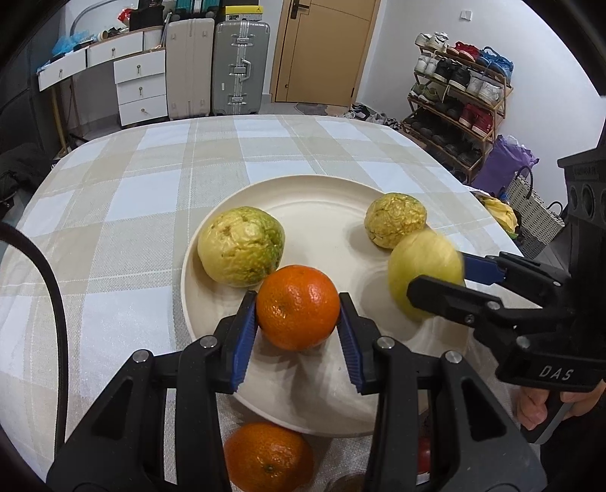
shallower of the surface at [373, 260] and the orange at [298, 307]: The orange at [298, 307]
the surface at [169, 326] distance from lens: 12 cm
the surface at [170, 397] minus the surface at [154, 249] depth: -6 cm
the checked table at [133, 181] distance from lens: 20 cm
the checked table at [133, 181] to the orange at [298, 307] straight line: 22 cm
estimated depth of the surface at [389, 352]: 7 cm
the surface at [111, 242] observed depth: 15 cm
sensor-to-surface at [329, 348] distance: 12 cm
